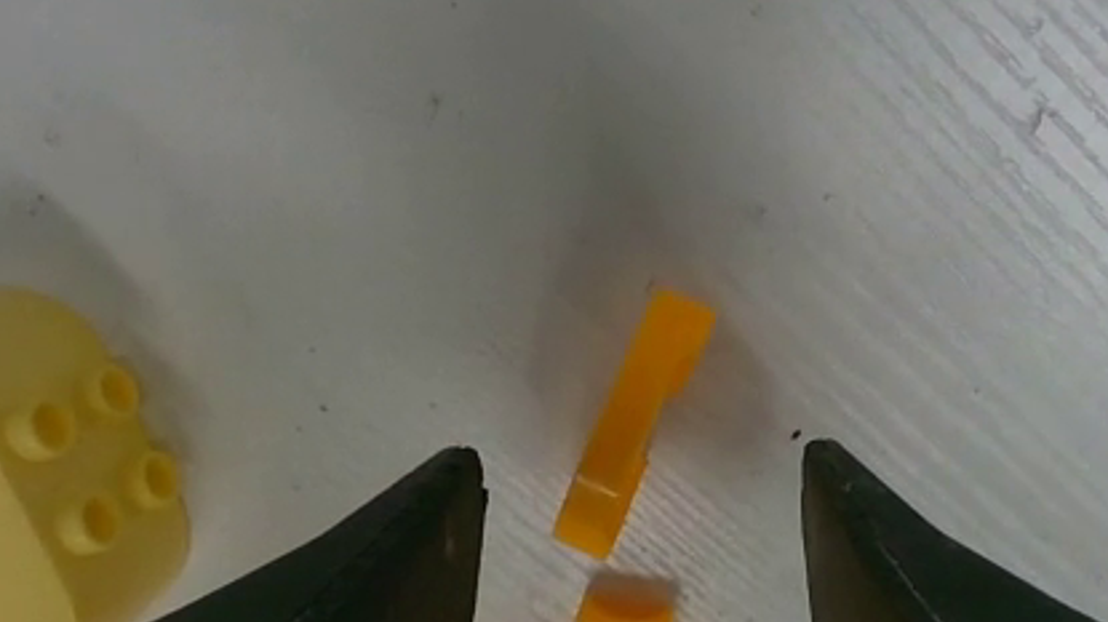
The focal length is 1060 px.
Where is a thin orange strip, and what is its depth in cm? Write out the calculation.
Position in the image: (634, 412)
Opposite edges: (575, 549), (690, 296)
Size in the image = √((690 - 575)² + (549 - 296)²) = 278 px
Real size ≈ 4.3 cm
Distance = focal length × real size / size in the image = 1060 × 4.3 / 278 = 16.4 cm
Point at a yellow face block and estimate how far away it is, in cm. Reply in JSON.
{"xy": [6, 487], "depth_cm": 15.0}
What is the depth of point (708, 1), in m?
0.153
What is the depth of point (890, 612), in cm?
8.6
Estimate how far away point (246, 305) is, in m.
0.172
